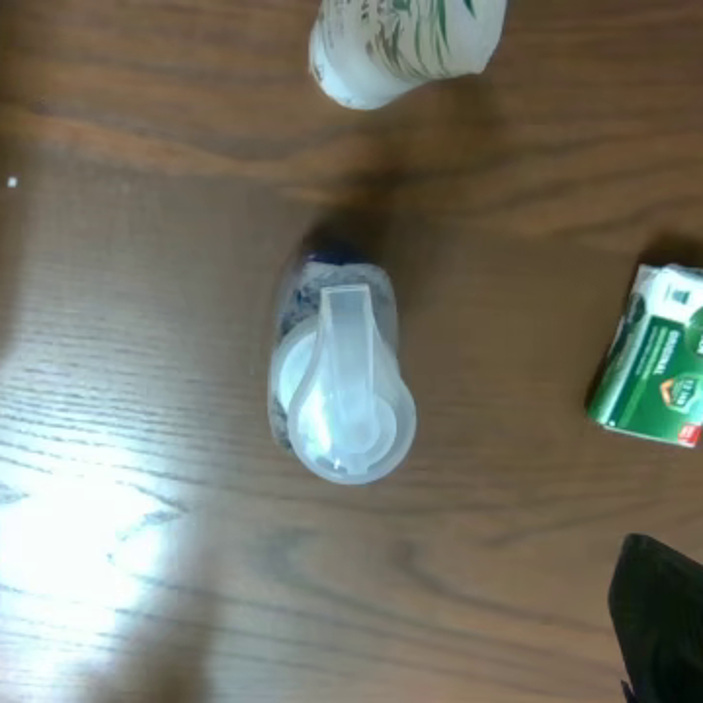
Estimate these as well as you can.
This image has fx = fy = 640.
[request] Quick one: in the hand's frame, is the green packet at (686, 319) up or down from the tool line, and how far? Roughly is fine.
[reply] The gripper should go 5 centimeters down.
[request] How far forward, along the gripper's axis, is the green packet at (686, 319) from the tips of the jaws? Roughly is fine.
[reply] Around 22 centimeters forward.
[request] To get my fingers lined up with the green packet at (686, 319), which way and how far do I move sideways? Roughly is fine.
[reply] Around 19 centimeters right.
